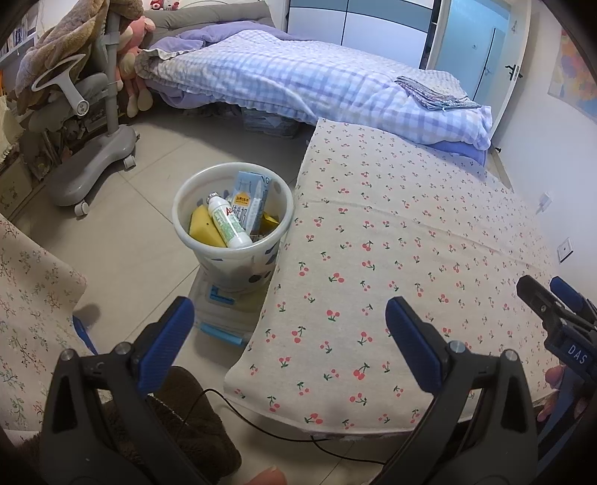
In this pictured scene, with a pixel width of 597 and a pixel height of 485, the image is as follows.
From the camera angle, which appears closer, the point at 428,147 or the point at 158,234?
the point at 428,147

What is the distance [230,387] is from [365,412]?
137 mm

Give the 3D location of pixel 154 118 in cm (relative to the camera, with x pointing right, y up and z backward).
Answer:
(-88.0, 76.4, -116.7)

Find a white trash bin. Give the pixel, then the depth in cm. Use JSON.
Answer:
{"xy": [187, 209], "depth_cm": 35.4}

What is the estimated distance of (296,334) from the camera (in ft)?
0.71

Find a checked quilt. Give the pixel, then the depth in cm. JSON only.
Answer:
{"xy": [299, 82], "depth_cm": 60.2}

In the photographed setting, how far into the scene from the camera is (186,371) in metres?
0.41

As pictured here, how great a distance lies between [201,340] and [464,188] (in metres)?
0.71

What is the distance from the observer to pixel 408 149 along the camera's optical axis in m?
0.47

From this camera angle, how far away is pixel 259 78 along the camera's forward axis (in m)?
0.65

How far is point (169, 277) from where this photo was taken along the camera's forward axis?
22.22 inches

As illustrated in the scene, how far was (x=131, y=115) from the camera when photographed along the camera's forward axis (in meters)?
1.09

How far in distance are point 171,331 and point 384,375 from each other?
205 mm

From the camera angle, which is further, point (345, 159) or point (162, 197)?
point (162, 197)

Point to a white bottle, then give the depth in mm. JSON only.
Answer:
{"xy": [228, 224], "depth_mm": 333}

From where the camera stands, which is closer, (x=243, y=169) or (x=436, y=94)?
(x=243, y=169)

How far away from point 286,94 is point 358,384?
0.74m

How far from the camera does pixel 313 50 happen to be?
0.86 m

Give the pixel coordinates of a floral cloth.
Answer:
[30,299]

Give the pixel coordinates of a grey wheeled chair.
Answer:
(97, 149)

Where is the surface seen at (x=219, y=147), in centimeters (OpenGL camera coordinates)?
(-31.6, 39.6, -95.3)

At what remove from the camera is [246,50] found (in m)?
0.71

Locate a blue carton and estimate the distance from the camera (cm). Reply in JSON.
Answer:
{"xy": [251, 194], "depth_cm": 36.0}
